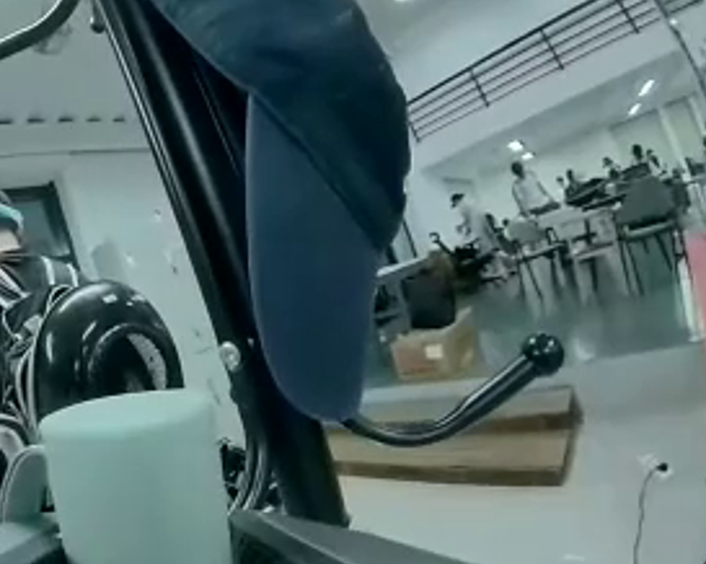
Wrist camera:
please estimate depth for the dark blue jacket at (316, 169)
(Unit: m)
0.138 meters
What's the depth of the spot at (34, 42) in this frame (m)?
0.191 meters
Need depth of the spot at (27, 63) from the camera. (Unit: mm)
1565 millimeters
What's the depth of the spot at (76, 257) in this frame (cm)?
239.0 centimeters
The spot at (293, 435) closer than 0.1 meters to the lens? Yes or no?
No
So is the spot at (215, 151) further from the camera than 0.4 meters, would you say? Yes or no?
No
